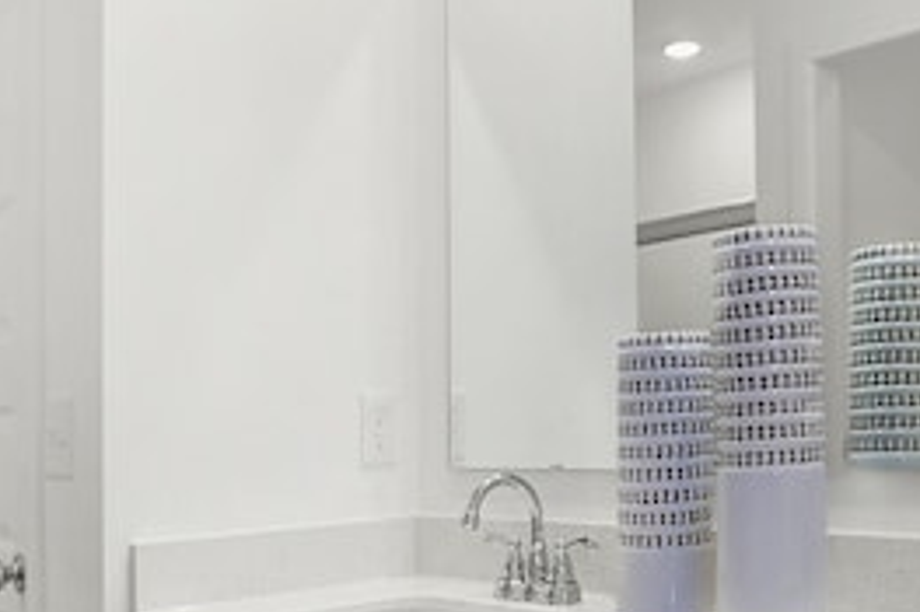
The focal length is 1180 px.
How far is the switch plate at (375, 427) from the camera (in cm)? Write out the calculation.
Edge pixels: (377, 393), (378, 470)
Physical size ≈ 13.3 cm
Size in pixels = √((378 − 377)² + (470 − 393)²) = 77 px
Depth = focal length × physical size / size in pixels = 1180 × 13.3 / 77 = 203.8 cm
